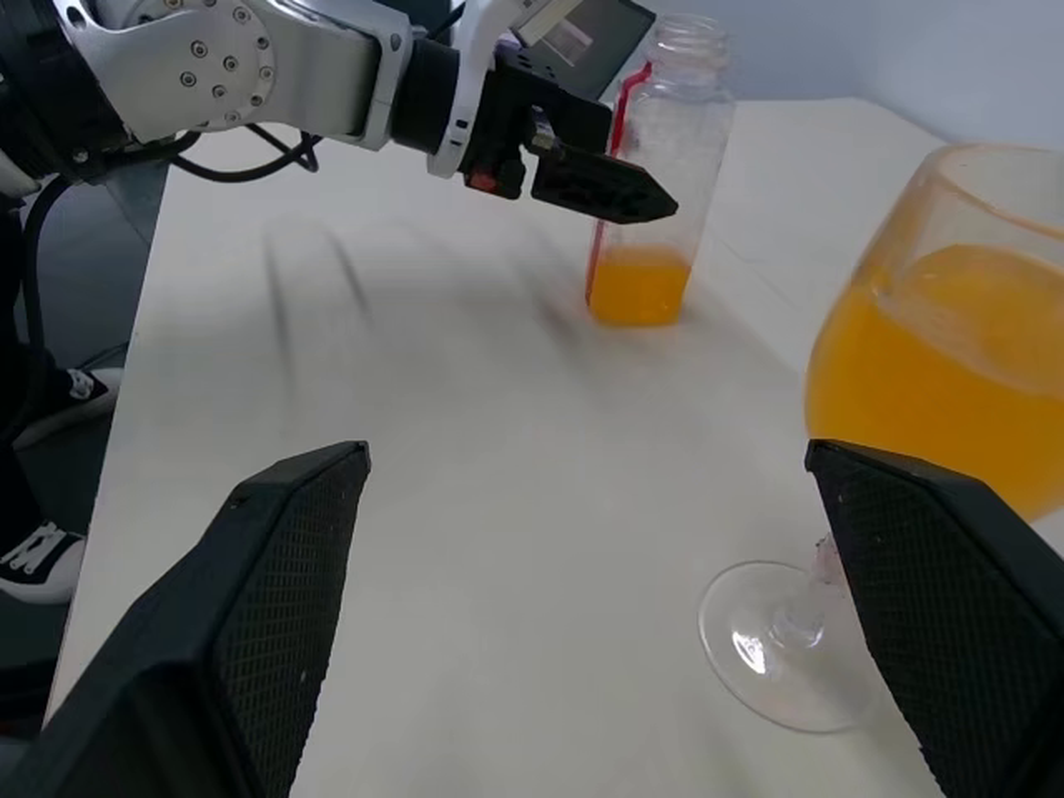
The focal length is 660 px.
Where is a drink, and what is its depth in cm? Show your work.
Location: (637, 281)
Endpoints: (590, 281), (684, 286)
Size in pixels = sqrt((684 - 590)^2 + (286 - 281)^2) = 94 px
True size ≈ 5.4 cm
Distance from the camera = focal length * true size / size in pixels = 660 * 5.4 / 94 = 37.9 cm
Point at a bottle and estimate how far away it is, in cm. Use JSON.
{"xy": [674, 112], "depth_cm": 30.5}
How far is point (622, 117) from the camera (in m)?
0.309
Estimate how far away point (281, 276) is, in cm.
38.9
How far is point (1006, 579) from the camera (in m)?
0.064
